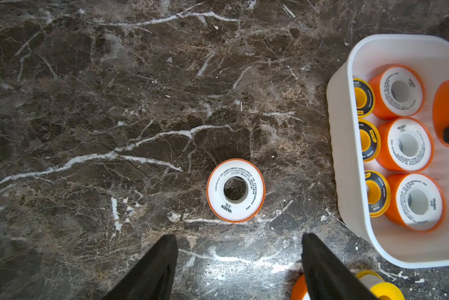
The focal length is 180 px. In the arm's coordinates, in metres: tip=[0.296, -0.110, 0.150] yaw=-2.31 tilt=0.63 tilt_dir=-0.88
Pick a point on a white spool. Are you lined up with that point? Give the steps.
White spool: at (237, 210)
Spot straight below the gripper: (227, 203)
Error right in the image ≈ 0.011 m
Error up in the image ≈ -0.009 m
Image right, in the arm's axes = (cos(yaw), sin(yaw)) = (cos(-2.31), sin(-2.31)) = (-0.674, -0.739)
Image up, in the arm's axes = (-sin(yaw), cos(yaw)) = (0.739, -0.674)
Move = error right × image right + error up × image up = 0.011 × (-0.674, -0.739) + (-0.009) × (0.739, -0.674) = (-0.014, -0.002) m
New position = tip + move = (0.296, -0.110) + (-0.014, -0.002) = (0.282, -0.112) m
Length of the move = √((-0.014)² + (-0.002)²) = 0.014 m
Lined up (within 0.02 m)? 0.014 < 0.02, so yes
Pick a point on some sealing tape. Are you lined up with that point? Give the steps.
Sealing tape: at (397, 86)
Spot straight below the gripper: (227, 203)
Error right in the image ≈ 0.244 m
Error up in the image ≈ 0.147 m
Image right, in the arm's axes = (cos(yaw), sin(yaw)) = (cos(-2.31), sin(-2.31)) = (-0.674, -0.739)
Image up, in the arm's axes = (-sin(yaw), cos(yaw)) = (0.739, -0.674)
Move = error right × image right + error up × image up = 0.244 × (-0.674, -0.739) + 0.147 × (0.739, -0.674) = (-0.056, -0.279) m
New position = tip + move = (0.296, -0.110) + (-0.056, -0.279) = (0.240, -0.389) m
Length of the move = √((-0.056)² + (-0.279)²) = 0.285 m
Lined up (within 0.02 m)? 0.285 ≥ 0.02, so no
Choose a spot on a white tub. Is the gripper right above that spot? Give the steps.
White tub: at (376, 56)
Spot straight below the gripper: (227, 203)
Error right in the image ≈ 0.196 m
Error up in the image ≈ 0.175 m
Image right, in the arm's axes = (cos(yaw), sin(yaw)) = (cos(-2.31), sin(-2.31)) = (-0.674, -0.739)
Image up, in the arm's axes = (-sin(yaw), cos(yaw)) = (0.739, -0.674)
Move = error right × image right + error up × image up = 0.196 × (-0.674, -0.739) + 0.175 × (0.739, -0.674) = (-0.003, -0.263) m
New position = tip + move = (0.296, -0.110) + (-0.003, -0.263) = (0.293, -0.373) m
Length of the move = √((-0.003)² + (-0.263)²) = 0.263 m
Lined up (within 0.02 m)? 0.263 ≥ 0.02, so no
